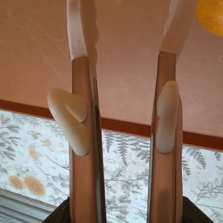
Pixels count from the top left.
the tray at column 129, row 11 gripper-relative location = Right 0 inches, up 3 inches, forward 6 inches
